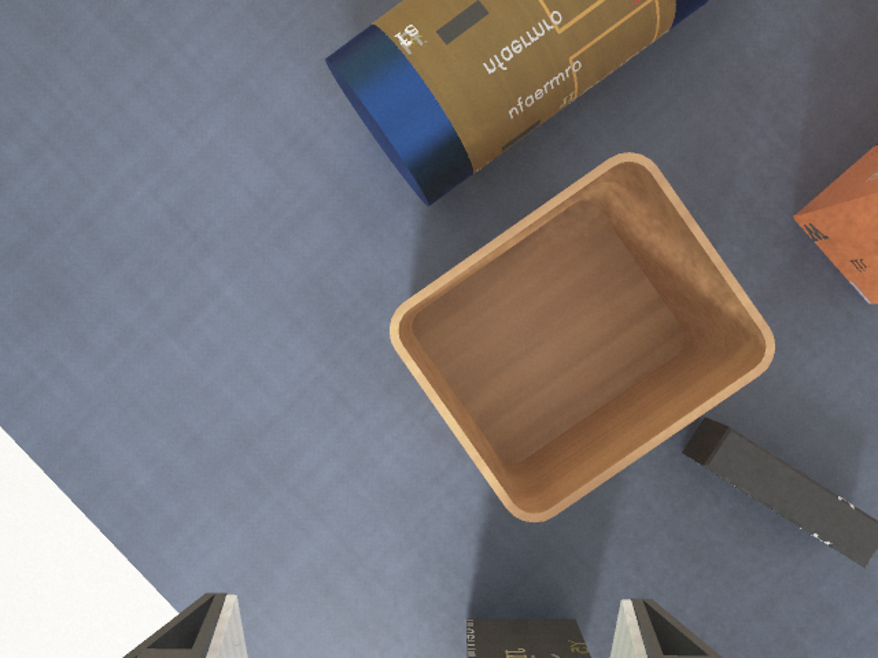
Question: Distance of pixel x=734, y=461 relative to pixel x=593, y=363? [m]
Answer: 0.048 m.

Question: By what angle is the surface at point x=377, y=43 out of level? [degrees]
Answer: 34 degrees.

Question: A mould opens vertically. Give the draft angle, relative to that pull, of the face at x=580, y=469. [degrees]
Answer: 0 degrees.

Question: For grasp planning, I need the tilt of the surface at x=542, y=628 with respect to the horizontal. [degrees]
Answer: 90 degrees.

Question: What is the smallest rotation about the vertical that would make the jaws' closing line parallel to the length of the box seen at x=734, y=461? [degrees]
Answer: 32 degrees.

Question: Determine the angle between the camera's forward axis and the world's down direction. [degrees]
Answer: 2 degrees.

